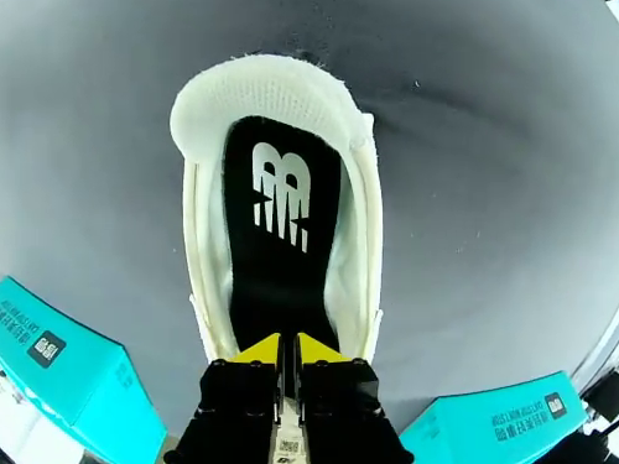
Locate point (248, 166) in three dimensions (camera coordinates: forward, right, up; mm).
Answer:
(121, -29, 32)

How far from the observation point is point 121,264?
0.20 metres

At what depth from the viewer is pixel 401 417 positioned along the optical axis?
284mm

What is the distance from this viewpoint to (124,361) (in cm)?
24.9

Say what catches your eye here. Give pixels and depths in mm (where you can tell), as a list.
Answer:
- shoe tongue (290, 453)
- black insole (277, 223): 137 mm
- white shoe (281, 105)

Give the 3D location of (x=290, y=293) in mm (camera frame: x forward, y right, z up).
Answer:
(155, -11, -37)

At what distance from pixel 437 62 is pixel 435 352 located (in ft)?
0.84

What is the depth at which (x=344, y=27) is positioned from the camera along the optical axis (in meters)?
0.13

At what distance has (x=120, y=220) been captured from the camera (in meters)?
0.18

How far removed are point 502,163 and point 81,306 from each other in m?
0.47

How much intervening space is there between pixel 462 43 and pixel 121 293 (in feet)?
1.23

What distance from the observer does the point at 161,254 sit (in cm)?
19.5

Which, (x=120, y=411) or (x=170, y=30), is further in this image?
(x=120, y=411)

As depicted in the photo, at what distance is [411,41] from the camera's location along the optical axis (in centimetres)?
12.8

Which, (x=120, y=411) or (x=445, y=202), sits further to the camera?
(x=120, y=411)

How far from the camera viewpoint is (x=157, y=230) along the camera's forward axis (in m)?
0.19

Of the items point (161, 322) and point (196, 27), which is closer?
point (196, 27)

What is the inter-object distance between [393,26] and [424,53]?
2.7 centimetres
